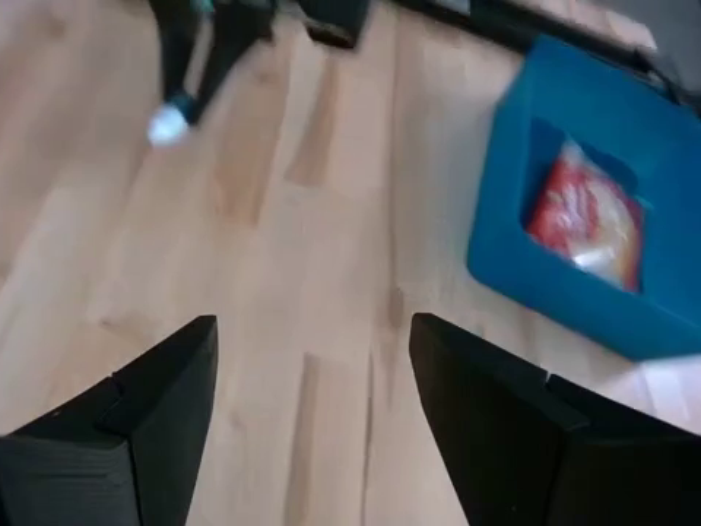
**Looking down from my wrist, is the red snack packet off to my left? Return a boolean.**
false

